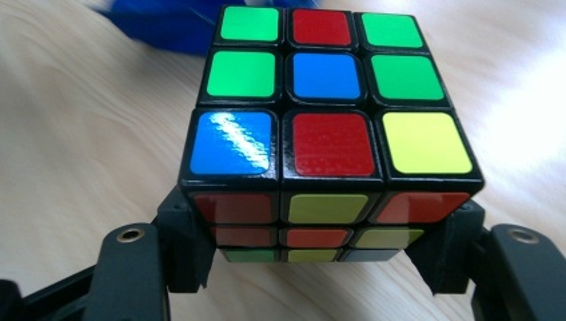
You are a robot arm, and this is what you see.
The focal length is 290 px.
Q1. Please compare the point at 48,257 and the cube at pixel 330,121 and say which is nearer to the camera.
A1. cube at pixel 330,121

Q2. What's the range from the camera to the point at 87,68, in m?
A2. 0.191

Q3. How much deeper does the point at 526,98 sit in the image than the point at 279,19, in m?
A3. 0.108

Q4. depth of the point at 489,289
(in m)
A4. 0.063

Q5. Which has the larger distance to the camera, the point at 545,63 or the point at 373,38?
A5. point at 545,63

Q6. What's the as-the-crow-flies distance from the point at 489,289 to the point at 87,68, in m?
A6. 0.234

